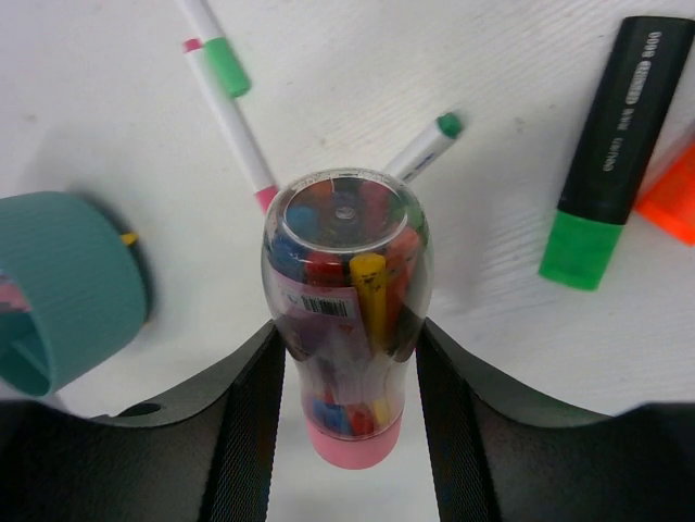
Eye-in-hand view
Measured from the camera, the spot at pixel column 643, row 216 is 18 cm away.
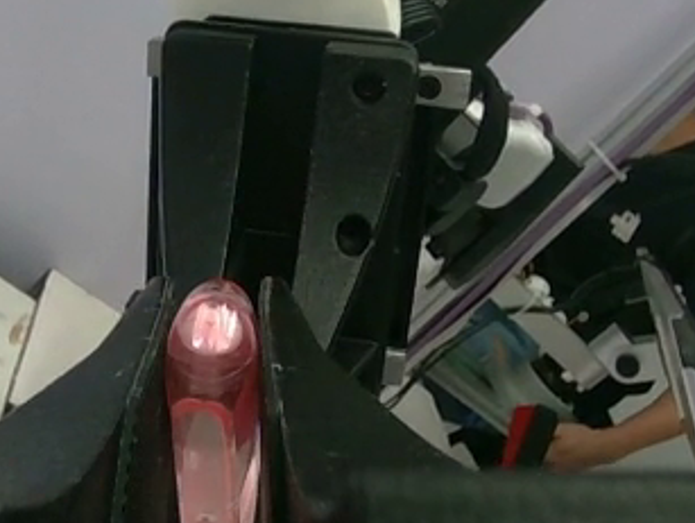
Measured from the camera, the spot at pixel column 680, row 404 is 70 cm away.
